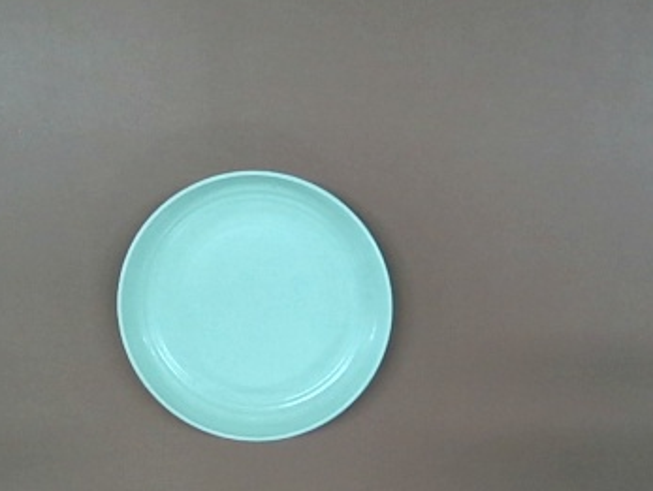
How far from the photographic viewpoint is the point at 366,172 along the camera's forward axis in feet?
1.783

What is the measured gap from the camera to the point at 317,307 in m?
0.546

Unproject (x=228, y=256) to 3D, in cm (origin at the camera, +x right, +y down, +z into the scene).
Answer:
(-7.3, 0.9, 54.4)

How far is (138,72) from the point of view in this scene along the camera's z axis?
53.8 centimetres

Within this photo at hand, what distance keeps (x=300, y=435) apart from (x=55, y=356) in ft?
0.652

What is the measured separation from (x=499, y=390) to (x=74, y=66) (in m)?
0.398

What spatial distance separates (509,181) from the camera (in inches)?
21.40

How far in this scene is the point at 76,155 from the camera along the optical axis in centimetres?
54.3

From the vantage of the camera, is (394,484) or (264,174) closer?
(264,174)

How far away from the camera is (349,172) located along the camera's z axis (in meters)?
0.544

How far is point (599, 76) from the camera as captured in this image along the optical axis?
1.762 feet

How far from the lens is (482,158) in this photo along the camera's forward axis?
54.2 cm

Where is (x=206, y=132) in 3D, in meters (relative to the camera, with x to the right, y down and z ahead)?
(-0.088, -0.081, 0.542)

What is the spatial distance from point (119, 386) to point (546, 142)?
0.372 meters

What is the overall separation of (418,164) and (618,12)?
177 millimetres

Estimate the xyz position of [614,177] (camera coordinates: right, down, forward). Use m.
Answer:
(0.213, -0.049, 0.543)

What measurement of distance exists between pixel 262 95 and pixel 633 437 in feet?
1.271

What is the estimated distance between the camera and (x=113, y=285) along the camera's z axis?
551 mm

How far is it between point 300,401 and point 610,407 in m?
0.242

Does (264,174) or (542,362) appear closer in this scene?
(264,174)
